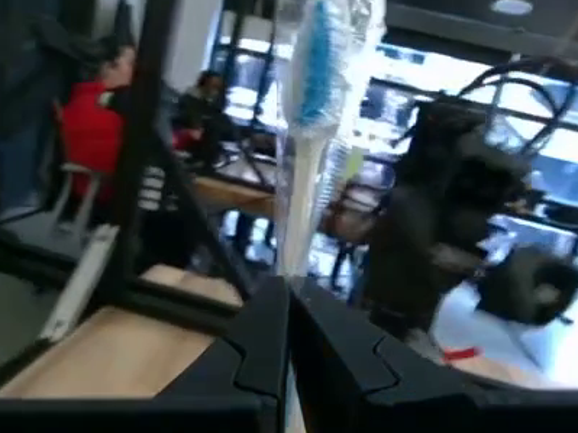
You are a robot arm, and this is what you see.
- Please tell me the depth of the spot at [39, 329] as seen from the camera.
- 50.9 cm from the camera.
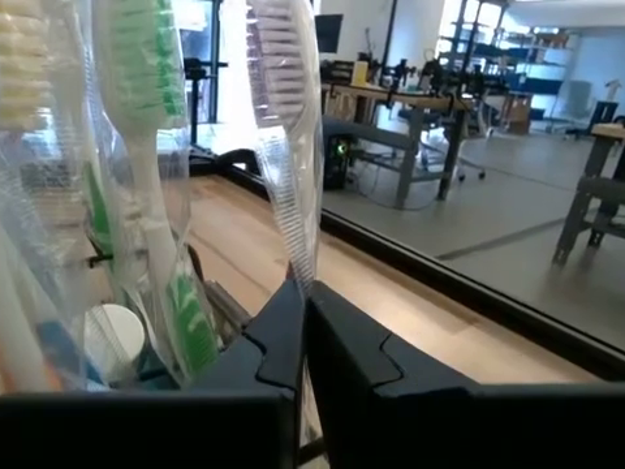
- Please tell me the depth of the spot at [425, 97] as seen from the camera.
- 325.2 cm from the camera.
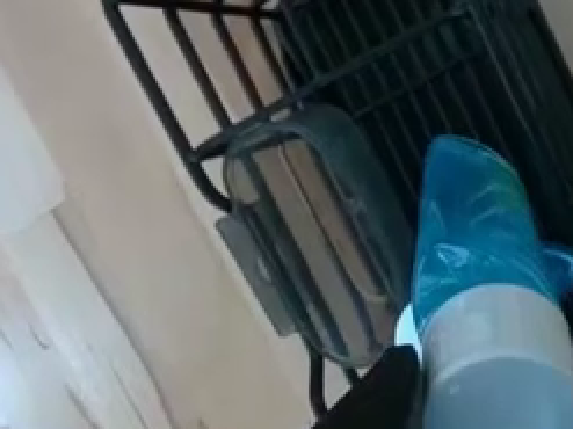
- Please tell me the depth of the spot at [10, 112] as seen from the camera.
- 34.8 cm from the camera.
